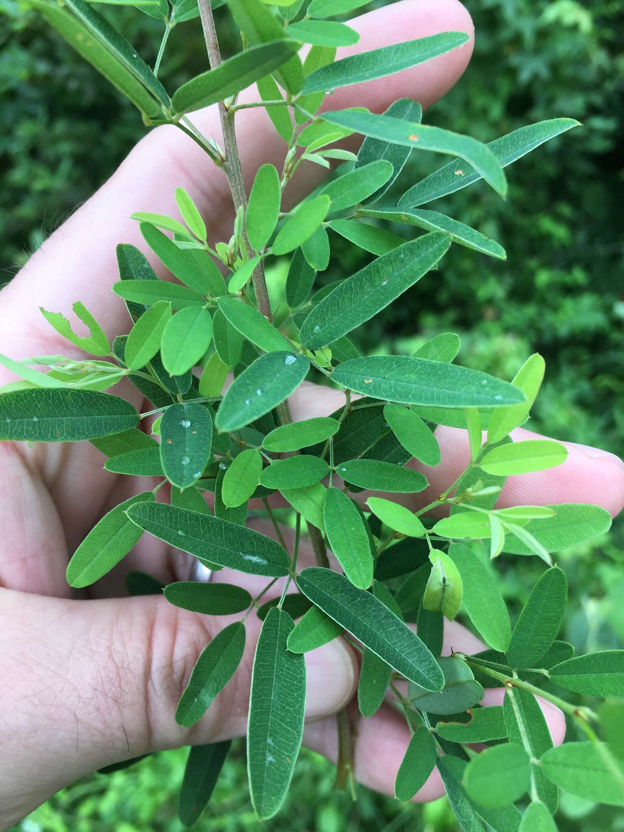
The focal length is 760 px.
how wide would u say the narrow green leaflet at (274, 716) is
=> 0.9 centimeters
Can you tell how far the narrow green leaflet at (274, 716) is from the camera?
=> 13.5 centimeters
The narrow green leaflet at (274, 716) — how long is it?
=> 3.7 centimeters
